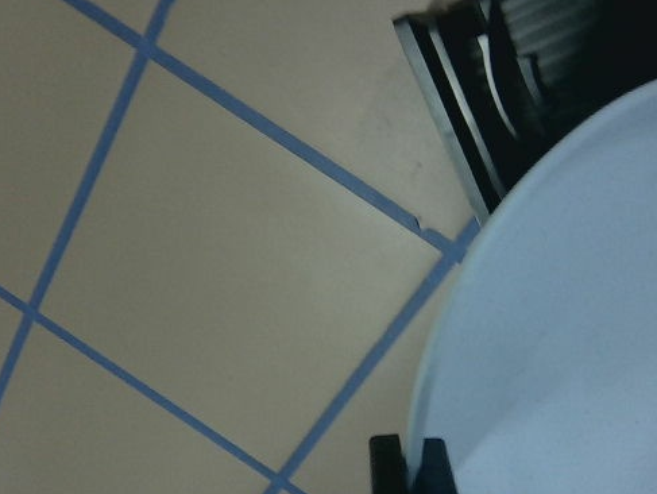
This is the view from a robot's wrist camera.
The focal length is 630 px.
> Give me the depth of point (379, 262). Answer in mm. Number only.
414
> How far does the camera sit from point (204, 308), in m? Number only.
0.466
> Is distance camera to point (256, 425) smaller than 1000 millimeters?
yes
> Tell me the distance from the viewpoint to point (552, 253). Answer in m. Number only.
0.170
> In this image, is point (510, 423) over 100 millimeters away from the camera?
yes
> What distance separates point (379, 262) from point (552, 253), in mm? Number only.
246
